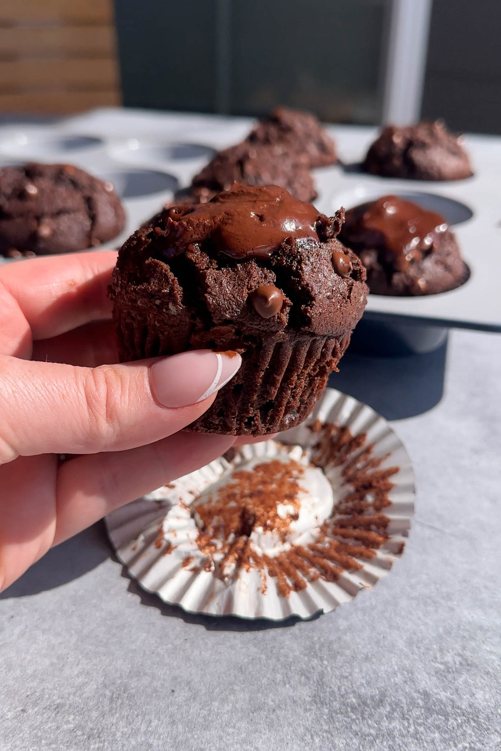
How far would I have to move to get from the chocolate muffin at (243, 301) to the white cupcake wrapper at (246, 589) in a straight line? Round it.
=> I get 9 cm.
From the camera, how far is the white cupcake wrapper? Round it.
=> About 26 cm from the camera.
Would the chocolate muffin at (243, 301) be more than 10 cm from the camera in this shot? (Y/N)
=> Y.
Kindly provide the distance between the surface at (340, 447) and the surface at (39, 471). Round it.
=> About 11 cm apart.
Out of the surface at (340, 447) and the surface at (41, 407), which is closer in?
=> The surface at (41, 407) is nearer.
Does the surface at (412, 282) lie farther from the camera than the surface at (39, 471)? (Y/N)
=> Y.
